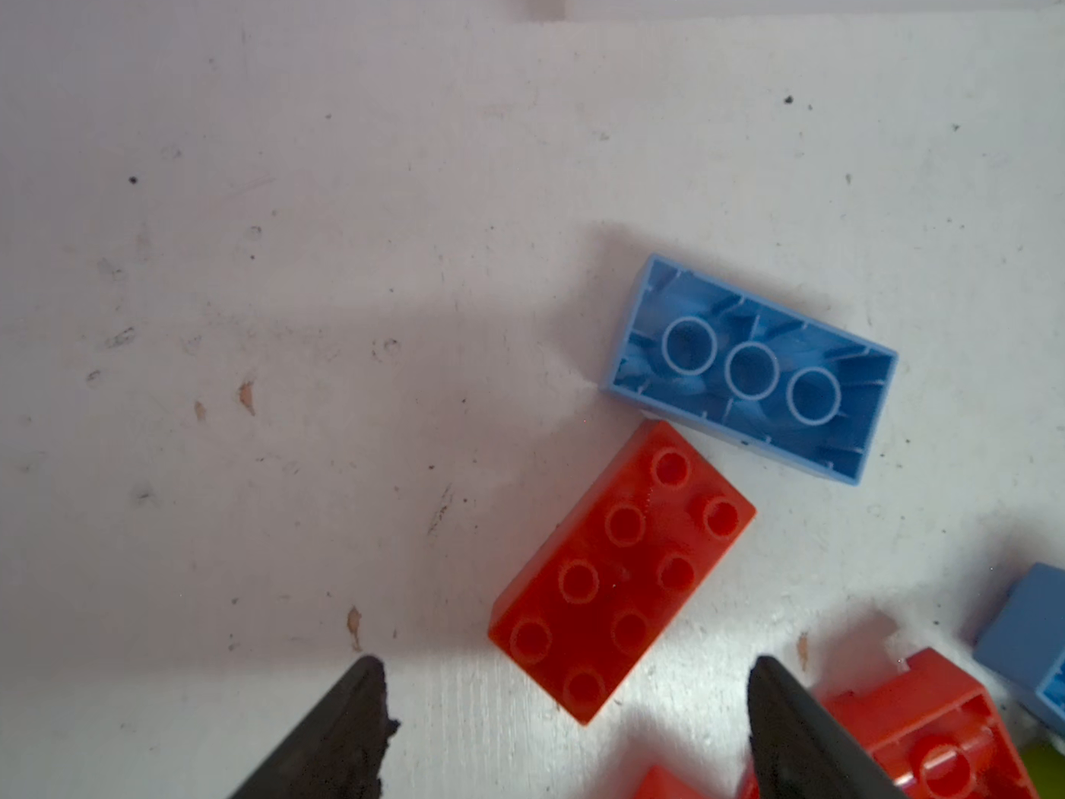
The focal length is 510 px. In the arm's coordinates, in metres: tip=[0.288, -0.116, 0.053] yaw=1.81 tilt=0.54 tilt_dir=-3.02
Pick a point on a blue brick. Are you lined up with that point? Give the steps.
Blue brick: pixel (731, 365)
Spot straight below the gripper: (554, 642)
Offset right in the picture ~ 0.044 m
Offset up in the picture ~ 0.061 m
Picture right, in the arm's axes = (cos(yaw), sin(yaw)) = (cos(1.81), sin(1.81)) = (-0.237, 0.972)
Picture up, in the arm's axes = (-sin(yaw), cos(yaw)) = (-0.972, -0.237)
Move = offset right * picture right + offset up * picture up = 0.044 * (-0.237, 0.972) + 0.061 * (-0.972, -0.237) = (-0.070, 0.028) m
New position = tip + move = (0.288, -0.116) + (-0.070, 0.028) = (0.218, -0.088) m
Distance to move = sqrt((-0.070)**2 + 0.028**2) = 0.075 m
Lined up (within 0.02 m)? 0.075 >= 0.02, so no
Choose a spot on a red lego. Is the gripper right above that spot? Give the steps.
Red lego: pixel (589, 603)
Spot straight below the gripper: (554, 642)
Offset right in the picture ~ 0.009 m
Offset up in the picture ~ 0.008 m
Picture right, in the arm's axes = (cos(yaw), sin(yaw)) = (cos(1.81), sin(1.81)) = (-0.237, 0.972)
Picture up, in the arm's axes = (-sin(yaw), cos(yaw)) = (-0.972, -0.237)
Move = offset right * picture right + offset up * picture up = 0.009 * (-0.237, 0.972) + 0.008 * (-0.972, -0.237) = (-0.010, 0.007) m
New position = tip + move = (0.288, -0.116) + (-0.010, 0.007) = (0.278, -0.109) m
Distance to move = sqrt((-0.010)**2 + 0.007**2) = 0.012 m
Lined up (within 0.02 m)? 0.012 < 0.02, so yes
